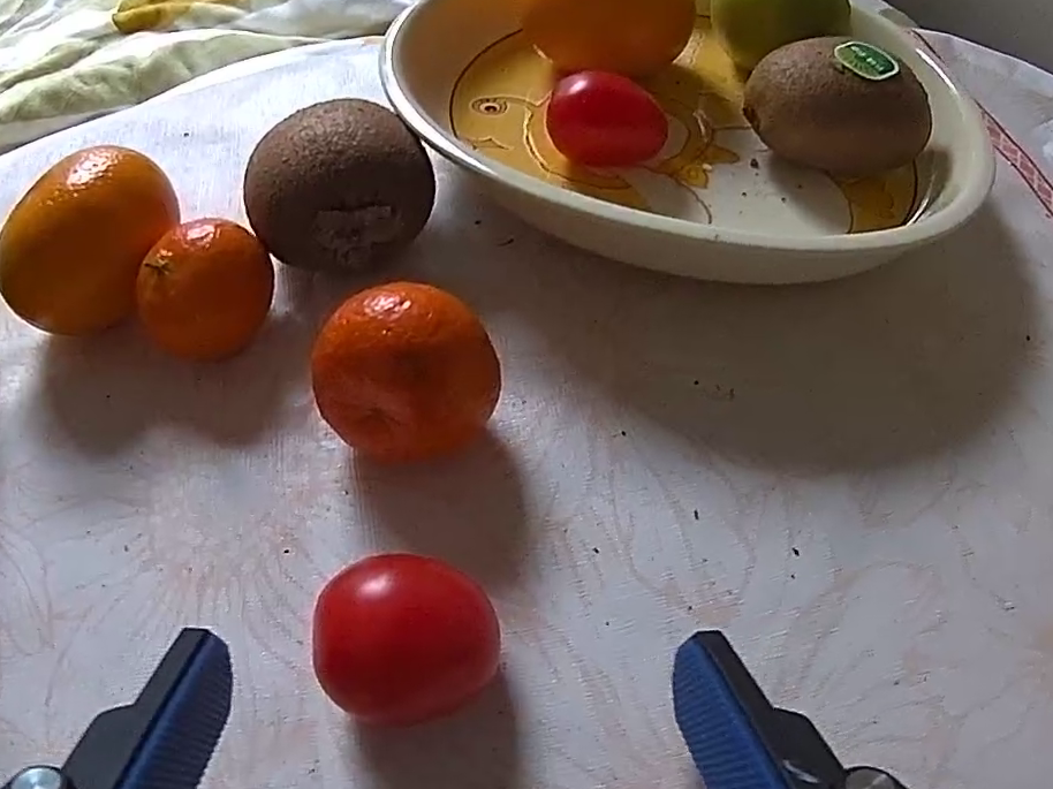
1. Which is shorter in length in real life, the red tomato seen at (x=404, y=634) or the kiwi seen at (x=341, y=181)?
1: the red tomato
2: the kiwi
1
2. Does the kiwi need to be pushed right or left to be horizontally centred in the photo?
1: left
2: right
2
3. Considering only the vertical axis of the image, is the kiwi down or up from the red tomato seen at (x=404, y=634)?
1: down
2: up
2
